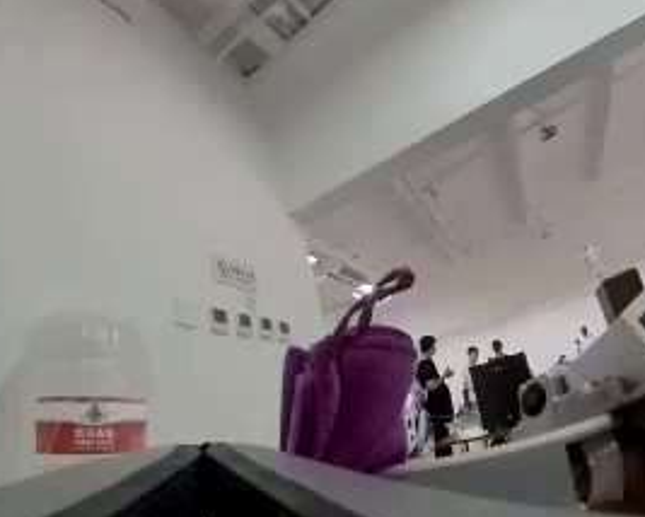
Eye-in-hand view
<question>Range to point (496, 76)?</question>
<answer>I'd say 1.7 meters.</answer>
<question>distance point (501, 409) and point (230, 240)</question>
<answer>Roughly 2.4 meters in a straight line.</answer>
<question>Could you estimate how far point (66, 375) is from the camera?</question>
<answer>0.5 meters, roughly.</answer>
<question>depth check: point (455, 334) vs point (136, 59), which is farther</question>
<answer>My answer is point (455, 334).</answer>
